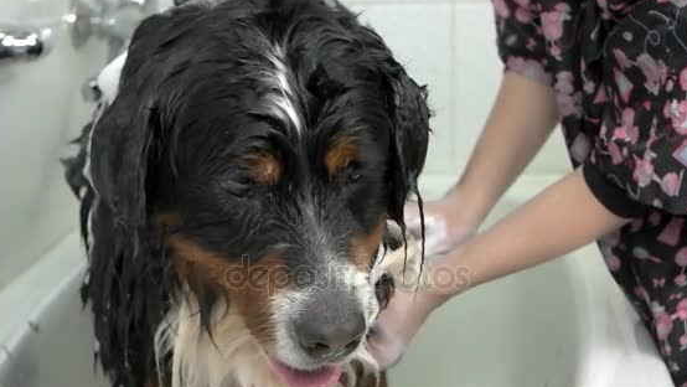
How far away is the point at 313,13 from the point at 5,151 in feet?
1.72

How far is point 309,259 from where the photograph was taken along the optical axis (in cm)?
87

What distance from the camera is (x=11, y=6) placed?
1.19 m

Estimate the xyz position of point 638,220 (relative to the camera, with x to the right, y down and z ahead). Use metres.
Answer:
(0.35, 0.03, 1.03)

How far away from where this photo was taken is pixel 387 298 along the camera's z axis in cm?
109

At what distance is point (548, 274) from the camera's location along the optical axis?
1406 millimetres

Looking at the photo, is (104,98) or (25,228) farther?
(25,228)

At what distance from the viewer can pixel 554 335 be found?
4.43 ft

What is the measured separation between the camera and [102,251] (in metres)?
1.01

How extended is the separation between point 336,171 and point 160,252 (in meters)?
0.22

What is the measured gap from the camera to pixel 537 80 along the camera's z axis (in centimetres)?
126

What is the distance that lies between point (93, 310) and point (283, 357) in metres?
0.30

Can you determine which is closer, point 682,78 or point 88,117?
point 682,78

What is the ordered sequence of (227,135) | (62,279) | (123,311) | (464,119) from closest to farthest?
(227,135)
(123,311)
(62,279)
(464,119)

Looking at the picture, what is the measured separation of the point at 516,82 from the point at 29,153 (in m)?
0.72

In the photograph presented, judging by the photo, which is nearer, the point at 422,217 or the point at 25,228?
the point at 422,217

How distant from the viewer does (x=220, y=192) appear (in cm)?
88

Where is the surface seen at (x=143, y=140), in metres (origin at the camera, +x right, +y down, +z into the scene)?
(-0.20, -0.05, 0.85)

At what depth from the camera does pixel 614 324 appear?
3.59 ft

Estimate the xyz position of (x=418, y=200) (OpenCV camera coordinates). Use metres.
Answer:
(0.09, 0.01, 1.01)

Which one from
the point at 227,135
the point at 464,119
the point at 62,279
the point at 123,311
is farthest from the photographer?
the point at 464,119

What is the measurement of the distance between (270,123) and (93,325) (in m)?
0.49

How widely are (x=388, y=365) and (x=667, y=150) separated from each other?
47 centimetres
